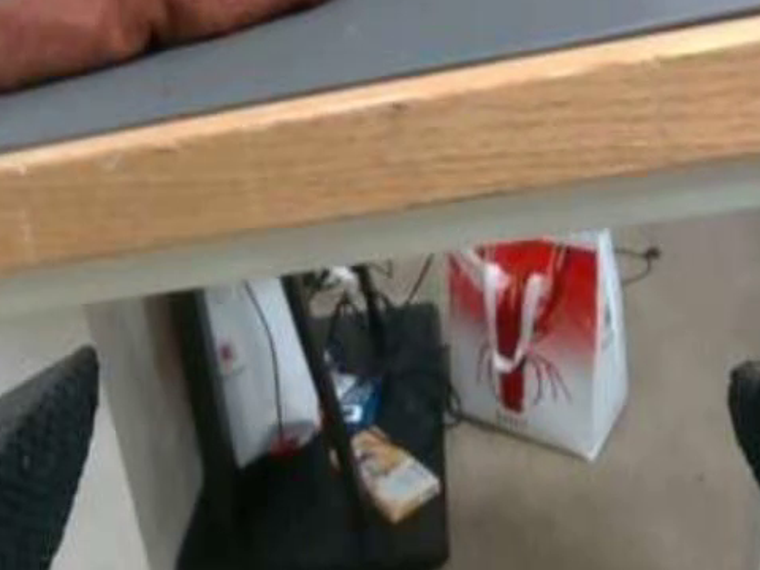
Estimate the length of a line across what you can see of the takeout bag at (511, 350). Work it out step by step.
True span ~ 29.6 cm
Endpoints: (449, 355), (624, 343)
Span in pixels = sqrt((624 - 449)**2 + (355 - 343)**2) = 175 px
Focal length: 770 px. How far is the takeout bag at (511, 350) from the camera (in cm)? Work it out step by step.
Distance from the camera = focal length * true span / span in pixels = 770 * 29.6 / 175 = 130.2 cm
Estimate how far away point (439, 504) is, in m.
1.15
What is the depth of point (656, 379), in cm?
139.6
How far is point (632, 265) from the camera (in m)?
1.71
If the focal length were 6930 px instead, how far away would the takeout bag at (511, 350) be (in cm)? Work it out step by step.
Distance from the camera = focal length * true span / span in pixels = 6930 * 29.6 / 175 = 1172.2 cm
